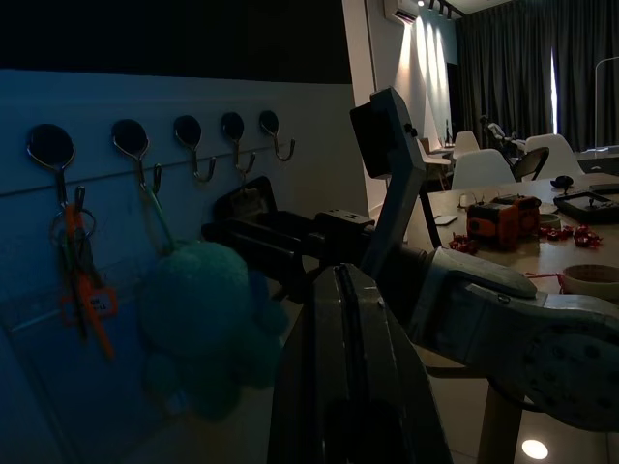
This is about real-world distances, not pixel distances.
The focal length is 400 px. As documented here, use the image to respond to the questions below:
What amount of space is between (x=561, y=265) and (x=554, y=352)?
60.9 cm

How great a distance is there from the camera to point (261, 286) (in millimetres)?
215

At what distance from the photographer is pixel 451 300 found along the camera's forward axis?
0.683 ft

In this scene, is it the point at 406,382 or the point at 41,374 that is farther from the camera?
the point at 41,374

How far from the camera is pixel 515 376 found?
0.196m

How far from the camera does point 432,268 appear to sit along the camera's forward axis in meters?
0.211

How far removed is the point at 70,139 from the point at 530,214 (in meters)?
0.839

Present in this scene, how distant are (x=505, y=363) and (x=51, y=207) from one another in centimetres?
23.8

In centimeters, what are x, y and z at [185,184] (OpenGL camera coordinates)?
(-8.3, 2.9, -25.1)

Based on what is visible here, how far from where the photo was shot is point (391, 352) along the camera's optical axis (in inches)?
2.97

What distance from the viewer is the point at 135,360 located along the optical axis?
0.216 metres

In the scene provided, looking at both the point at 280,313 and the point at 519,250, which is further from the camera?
the point at 519,250

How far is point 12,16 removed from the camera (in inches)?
7.18

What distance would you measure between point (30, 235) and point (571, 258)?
81.3 centimetres

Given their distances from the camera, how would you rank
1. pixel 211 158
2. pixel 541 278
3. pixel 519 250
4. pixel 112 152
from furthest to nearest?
1. pixel 519 250
2. pixel 541 278
3. pixel 211 158
4. pixel 112 152

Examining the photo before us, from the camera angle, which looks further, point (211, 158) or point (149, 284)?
point (211, 158)

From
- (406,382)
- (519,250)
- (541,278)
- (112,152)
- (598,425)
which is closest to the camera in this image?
(406,382)

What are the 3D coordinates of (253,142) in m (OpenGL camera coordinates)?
(-0.047, 0.068, -0.306)

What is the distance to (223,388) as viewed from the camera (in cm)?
21.1

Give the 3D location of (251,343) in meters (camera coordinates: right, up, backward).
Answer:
(-0.033, -0.062, -0.211)

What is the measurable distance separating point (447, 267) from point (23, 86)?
0.227 meters

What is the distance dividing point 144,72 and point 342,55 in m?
0.257

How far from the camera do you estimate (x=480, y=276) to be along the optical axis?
0.204 meters
